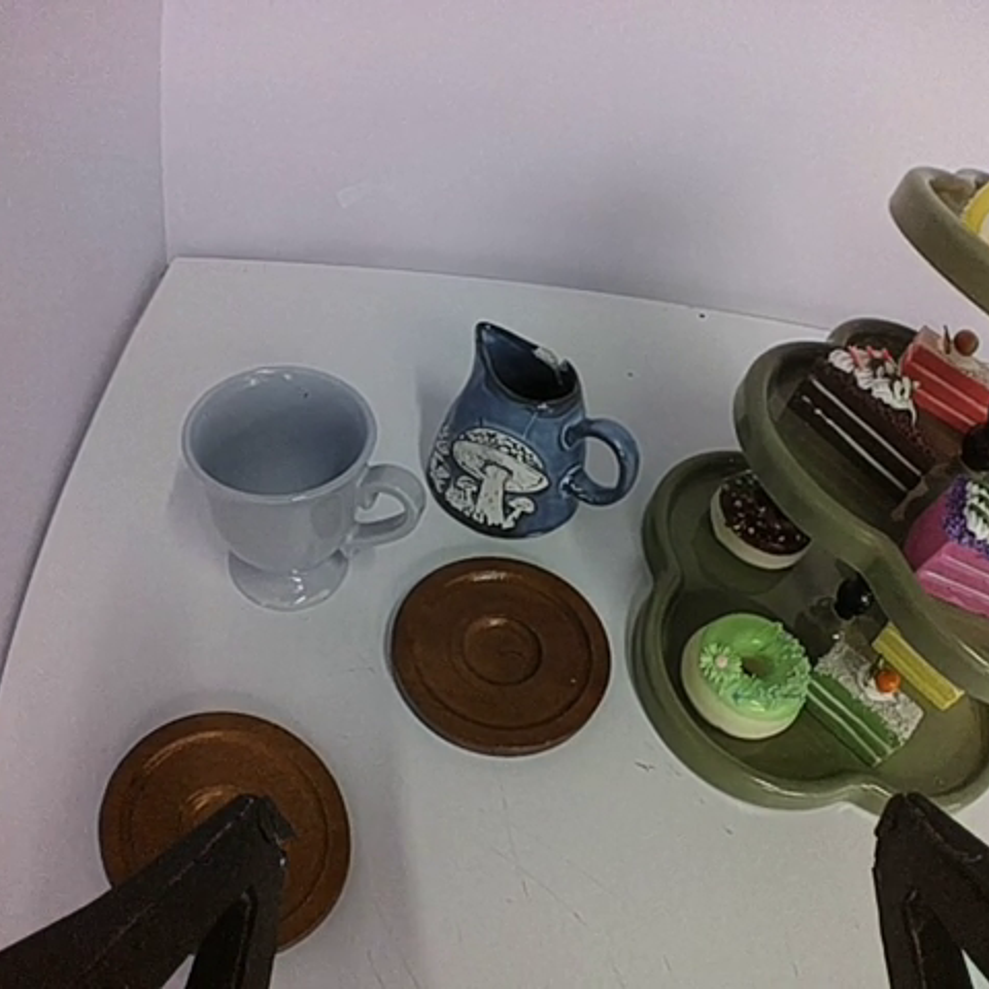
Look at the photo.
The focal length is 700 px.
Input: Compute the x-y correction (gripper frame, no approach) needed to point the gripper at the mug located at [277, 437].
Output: The sideways and vertical offset from the gripper's axis to the mug located at [277, 437] is 15.0 centimetres left and 3.0 centimetres down.
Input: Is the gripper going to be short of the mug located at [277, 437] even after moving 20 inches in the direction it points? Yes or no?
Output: No.
